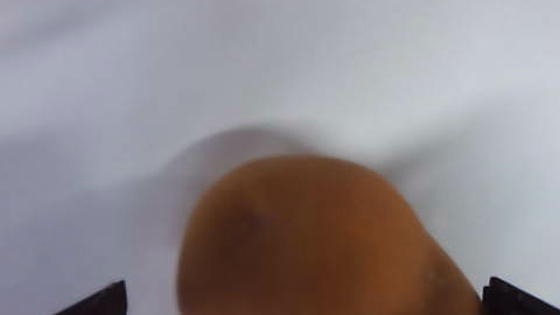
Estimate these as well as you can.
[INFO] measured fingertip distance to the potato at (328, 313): 32 millimeters
